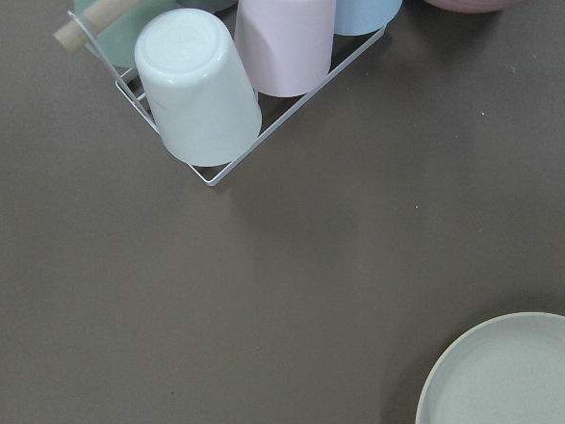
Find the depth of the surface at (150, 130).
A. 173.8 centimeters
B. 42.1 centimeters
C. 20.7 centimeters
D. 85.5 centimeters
B.
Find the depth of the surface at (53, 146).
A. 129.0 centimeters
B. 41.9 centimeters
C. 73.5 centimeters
B.
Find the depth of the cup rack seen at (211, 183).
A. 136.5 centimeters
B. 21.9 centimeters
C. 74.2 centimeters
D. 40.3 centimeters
D.
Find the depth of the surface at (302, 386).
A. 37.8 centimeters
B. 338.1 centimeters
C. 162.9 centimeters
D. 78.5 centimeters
A.
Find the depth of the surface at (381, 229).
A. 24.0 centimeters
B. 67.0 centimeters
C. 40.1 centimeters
C.
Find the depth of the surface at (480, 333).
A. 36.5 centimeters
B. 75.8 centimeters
A.
